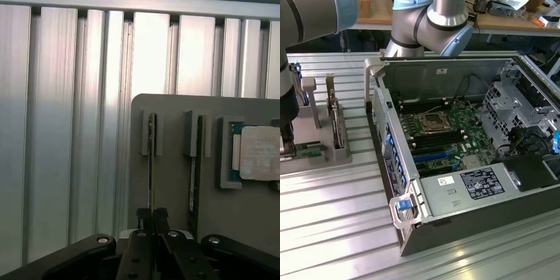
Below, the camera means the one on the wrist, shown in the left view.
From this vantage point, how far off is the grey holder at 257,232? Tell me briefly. 20.3 cm from the camera.
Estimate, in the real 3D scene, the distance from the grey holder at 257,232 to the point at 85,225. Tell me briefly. approx 14.8 cm
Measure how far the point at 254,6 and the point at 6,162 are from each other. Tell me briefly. They're about 25.7 cm apart.
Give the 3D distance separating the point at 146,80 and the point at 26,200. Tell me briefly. About 14.8 cm.
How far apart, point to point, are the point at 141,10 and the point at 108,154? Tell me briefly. I'd say 12.9 cm.
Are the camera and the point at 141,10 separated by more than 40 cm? no
